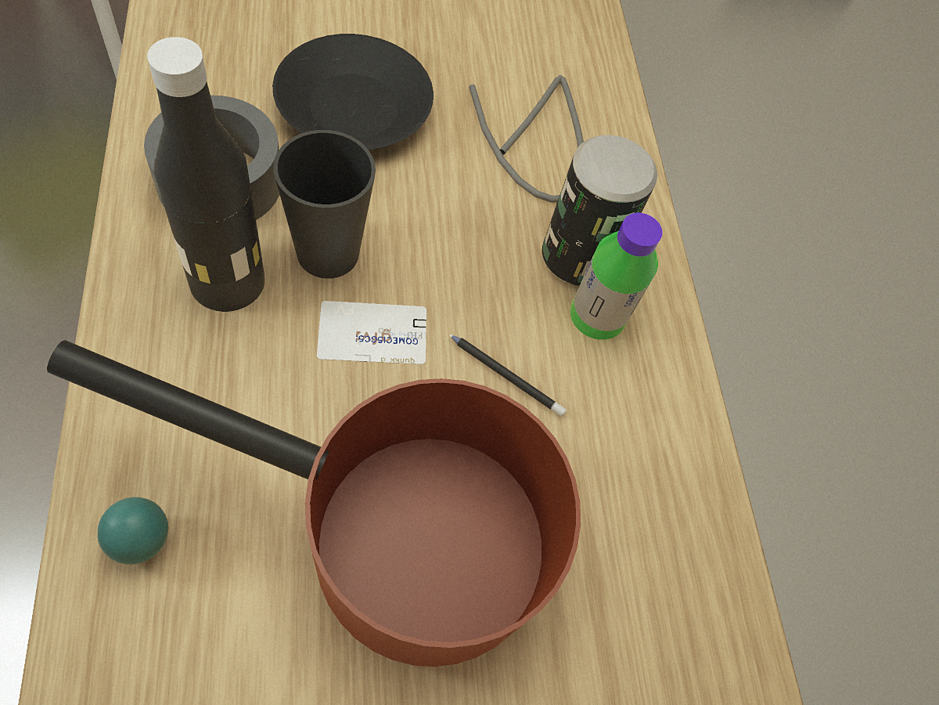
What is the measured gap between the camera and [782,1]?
1.967 meters

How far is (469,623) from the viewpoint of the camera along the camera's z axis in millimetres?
555

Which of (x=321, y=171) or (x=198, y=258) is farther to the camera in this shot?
(x=321, y=171)

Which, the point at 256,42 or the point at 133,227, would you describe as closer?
the point at 133,227

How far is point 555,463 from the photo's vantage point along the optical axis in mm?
536

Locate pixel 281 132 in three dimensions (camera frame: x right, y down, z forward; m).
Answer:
(-0.173, -0.201, 0.746)

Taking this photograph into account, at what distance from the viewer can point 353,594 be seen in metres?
0.554

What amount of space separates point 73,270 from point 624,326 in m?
1.053

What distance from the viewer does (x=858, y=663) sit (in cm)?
122.0

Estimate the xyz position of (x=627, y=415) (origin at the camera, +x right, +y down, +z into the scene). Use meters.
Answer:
(0.127, 0.051, 0.652)

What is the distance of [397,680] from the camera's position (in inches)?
21.09

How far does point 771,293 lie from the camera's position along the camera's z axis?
1535 mm

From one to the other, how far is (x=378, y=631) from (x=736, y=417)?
41.89 inches

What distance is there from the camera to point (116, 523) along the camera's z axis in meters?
0.518

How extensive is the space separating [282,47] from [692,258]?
0.976m

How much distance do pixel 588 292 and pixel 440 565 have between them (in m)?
0.240

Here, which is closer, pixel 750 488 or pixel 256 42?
pixel 256 42
